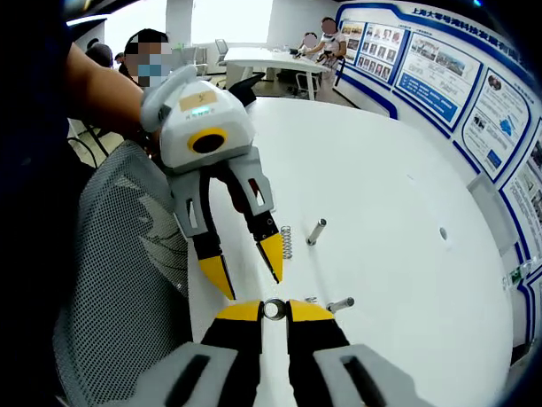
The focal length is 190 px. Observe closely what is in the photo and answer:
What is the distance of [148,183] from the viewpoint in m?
0.24

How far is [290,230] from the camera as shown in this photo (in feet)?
0.97

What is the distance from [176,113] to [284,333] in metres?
0.26

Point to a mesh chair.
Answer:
(120, 260)

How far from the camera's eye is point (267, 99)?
0.66 m

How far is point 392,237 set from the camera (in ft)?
1.03

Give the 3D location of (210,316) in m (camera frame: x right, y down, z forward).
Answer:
(-0.081, 0.148, 0.204)

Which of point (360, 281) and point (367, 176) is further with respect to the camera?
point (367, 176)

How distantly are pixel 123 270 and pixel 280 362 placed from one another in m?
0.23

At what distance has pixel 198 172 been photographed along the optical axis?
15.8 cm

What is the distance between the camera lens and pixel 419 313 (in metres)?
0.21

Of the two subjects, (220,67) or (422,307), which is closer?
(422,307)

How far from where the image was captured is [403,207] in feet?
1.22

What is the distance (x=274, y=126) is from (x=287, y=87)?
2240 mm

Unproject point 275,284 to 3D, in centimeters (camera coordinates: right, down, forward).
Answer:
(0.6, 11.3, 24.4)

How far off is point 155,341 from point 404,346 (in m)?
0.37

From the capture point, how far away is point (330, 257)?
278 millimetres
